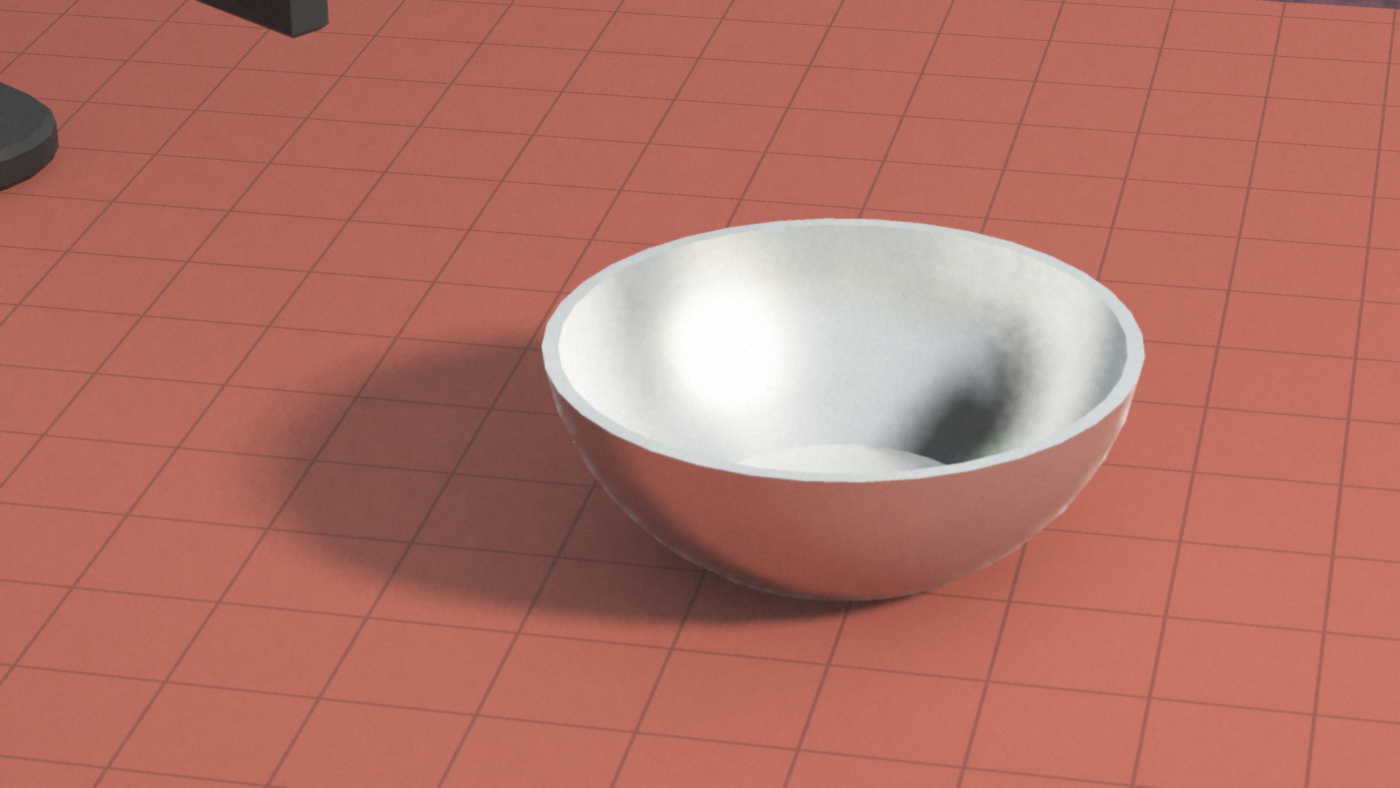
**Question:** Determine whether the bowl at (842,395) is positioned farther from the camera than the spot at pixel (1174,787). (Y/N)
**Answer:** Y

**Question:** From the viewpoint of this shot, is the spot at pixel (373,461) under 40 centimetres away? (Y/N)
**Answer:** N

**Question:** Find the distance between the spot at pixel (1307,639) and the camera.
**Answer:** about 61.6 centimetres

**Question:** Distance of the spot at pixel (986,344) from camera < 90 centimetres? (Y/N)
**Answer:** Y

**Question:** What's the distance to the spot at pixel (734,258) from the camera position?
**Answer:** about 67.6 centimetres

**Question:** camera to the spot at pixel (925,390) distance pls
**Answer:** about 67.5 centimetres

